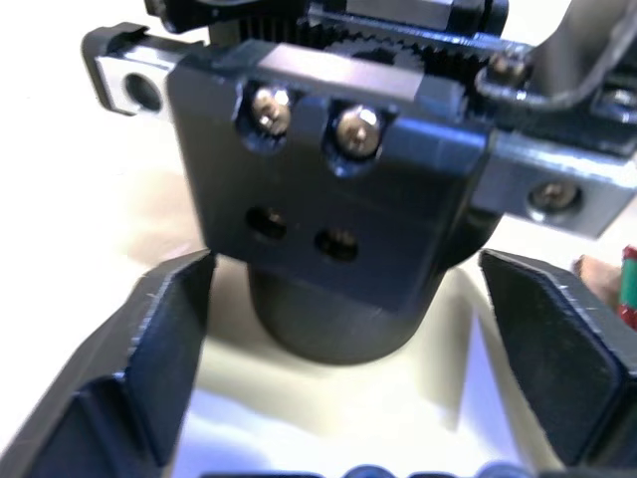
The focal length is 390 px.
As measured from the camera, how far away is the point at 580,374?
0.207 ft

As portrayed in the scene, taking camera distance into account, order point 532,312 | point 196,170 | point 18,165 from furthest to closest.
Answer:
point 18,165
point 532,312
point 196,170

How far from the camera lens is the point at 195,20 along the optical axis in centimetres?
6.3

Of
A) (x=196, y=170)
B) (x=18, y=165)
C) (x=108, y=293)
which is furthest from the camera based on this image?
(x=18, y=165)

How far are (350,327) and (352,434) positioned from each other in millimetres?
24

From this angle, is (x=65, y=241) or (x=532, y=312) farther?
(x=65, y=241)

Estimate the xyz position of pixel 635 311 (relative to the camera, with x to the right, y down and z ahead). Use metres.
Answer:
(0.076, 0.018, 0.092)

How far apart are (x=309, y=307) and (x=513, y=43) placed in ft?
0.187

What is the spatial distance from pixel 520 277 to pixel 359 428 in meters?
0.047

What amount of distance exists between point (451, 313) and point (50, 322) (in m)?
0.101

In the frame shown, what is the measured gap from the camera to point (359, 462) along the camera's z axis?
0.258ft

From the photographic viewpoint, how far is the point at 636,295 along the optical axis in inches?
3.76

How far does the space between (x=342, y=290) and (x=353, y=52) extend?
37mm

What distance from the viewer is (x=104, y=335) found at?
6.2 centimetres

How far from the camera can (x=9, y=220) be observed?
0.114m

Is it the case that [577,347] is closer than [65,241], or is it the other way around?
[577,347]

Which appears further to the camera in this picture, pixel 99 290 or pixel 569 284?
pixel 99 290

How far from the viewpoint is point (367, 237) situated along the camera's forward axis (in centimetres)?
5.1

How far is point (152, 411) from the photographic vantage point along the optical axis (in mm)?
62

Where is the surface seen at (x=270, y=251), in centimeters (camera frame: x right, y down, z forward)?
(-0.7, 0.2, 5.9)

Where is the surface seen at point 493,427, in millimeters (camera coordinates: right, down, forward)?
(38, 41, 84)

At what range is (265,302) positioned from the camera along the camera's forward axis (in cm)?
8.5

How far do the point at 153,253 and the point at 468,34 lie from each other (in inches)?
3.61
